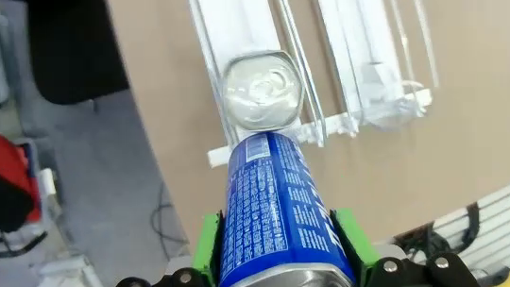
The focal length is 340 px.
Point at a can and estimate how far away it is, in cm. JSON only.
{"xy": [287, 279], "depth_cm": 10.0}
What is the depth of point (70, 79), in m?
0.808
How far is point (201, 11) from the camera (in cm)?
31.9
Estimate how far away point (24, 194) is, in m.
1.049
